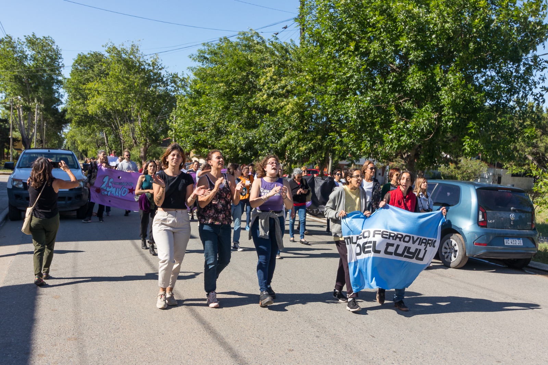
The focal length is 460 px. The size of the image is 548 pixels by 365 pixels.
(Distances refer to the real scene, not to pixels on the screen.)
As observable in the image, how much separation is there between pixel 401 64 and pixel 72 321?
1240cm

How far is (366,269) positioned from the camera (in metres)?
5.72

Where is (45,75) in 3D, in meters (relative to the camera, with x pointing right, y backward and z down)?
(-26.92, -54.75, -12.66)

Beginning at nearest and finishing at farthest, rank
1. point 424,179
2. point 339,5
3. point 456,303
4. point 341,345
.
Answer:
point 341,345, point 456,303, point 424,179, point 339,5

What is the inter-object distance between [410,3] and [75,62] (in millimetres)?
54788

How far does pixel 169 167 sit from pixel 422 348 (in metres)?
3.43

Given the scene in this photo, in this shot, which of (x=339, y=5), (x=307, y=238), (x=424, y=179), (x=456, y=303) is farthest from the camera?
(x=339, y=5)

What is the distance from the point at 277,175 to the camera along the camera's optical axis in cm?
585

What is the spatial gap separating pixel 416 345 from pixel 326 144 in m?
15.9

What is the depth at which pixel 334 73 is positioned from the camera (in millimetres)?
15438

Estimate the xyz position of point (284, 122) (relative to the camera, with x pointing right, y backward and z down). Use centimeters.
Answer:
(48, -2191, -282)

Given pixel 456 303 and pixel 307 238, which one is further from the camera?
pixel 307 238

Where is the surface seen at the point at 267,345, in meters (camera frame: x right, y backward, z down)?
(-0.06, -4.45, 1.56)

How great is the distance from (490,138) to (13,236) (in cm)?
1235

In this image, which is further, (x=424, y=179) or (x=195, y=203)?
(x=424, y=179)

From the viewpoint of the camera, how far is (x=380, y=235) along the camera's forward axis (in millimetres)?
5723

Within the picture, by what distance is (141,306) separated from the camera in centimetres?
549

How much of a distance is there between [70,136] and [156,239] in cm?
7514

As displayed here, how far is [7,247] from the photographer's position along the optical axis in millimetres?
8906

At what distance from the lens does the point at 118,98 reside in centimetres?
4662

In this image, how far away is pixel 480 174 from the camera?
125 feet

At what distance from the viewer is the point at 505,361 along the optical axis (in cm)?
436

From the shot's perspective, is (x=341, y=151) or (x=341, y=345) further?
(x=341, y=151)
